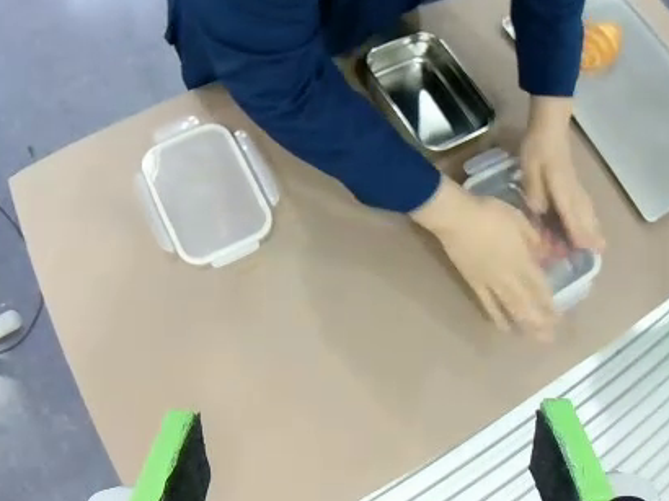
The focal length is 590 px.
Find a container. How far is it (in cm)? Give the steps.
Pixel: (420, 80)
Opposite edges: (388, 42), (464, 143)
Span in the image = sqrt((464 - 388)^2 + (143 - 42)^2) = 126 px
Physical span ≈ 18.4 cm
Distance = focal length * physical span / span in the image = 590 * 18.4 / 126 = 86.2 cm
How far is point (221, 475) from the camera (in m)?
0.644
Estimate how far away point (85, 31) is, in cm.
188.3
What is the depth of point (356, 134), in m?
0.598
